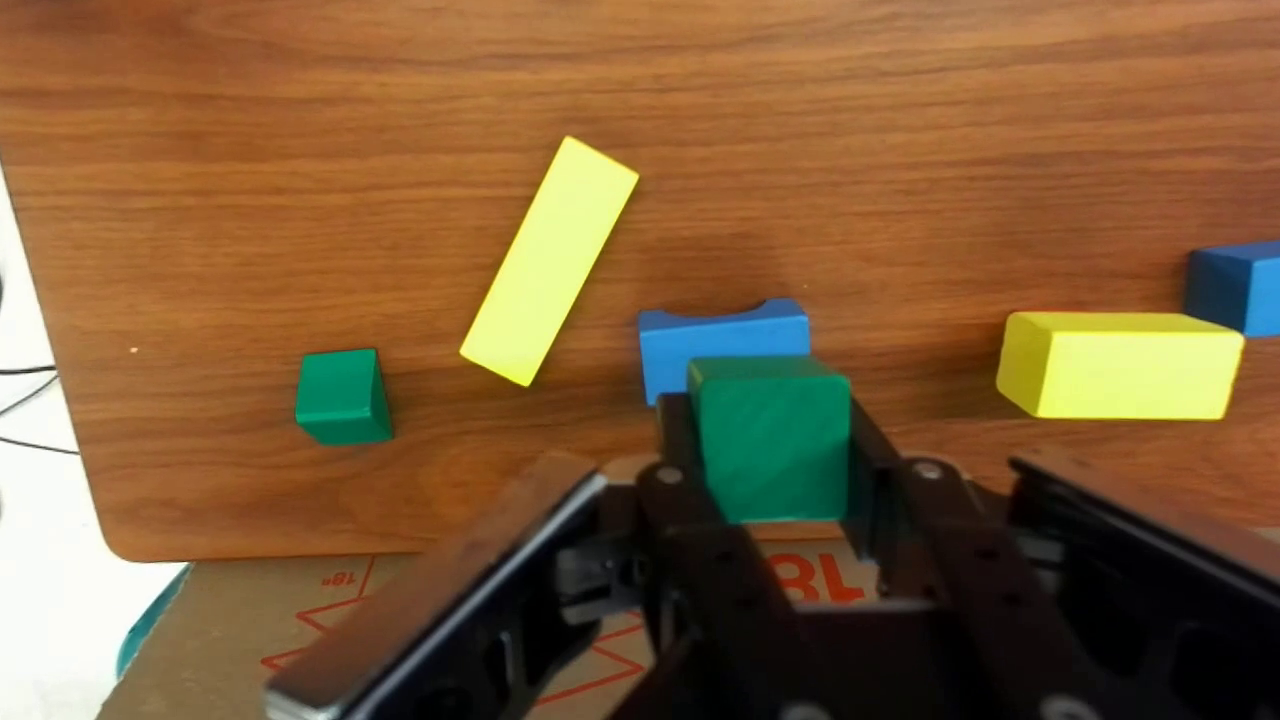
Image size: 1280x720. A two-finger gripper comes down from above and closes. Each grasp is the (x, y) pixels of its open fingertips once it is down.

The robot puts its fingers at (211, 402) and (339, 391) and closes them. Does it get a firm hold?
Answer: No

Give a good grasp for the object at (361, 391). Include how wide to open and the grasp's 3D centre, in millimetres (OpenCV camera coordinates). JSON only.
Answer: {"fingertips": [[285, 408], [412, 394]], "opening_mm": 52, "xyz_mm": [-116, 16, 293]}

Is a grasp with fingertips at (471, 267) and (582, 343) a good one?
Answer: Yes

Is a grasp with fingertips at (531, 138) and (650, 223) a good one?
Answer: Yes

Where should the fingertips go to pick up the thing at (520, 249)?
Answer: [[487, 229], [610, 294]]

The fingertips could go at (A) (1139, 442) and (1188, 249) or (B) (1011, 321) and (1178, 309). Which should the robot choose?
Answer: A

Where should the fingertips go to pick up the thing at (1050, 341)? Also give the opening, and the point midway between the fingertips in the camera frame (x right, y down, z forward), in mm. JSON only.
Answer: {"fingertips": [[1074, 444], [1128, 243]], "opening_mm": 75, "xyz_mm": [163, -5, 261]}

